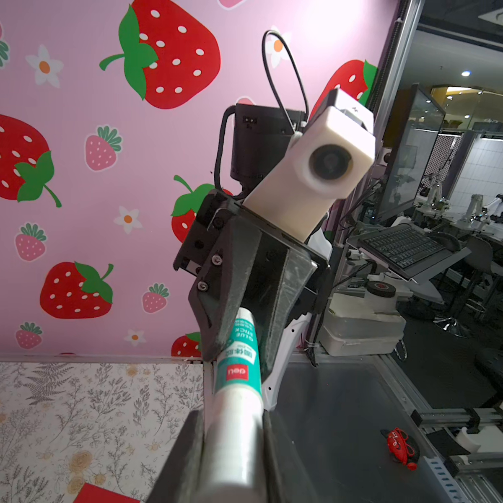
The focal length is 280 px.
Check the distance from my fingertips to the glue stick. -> 2.9 cm
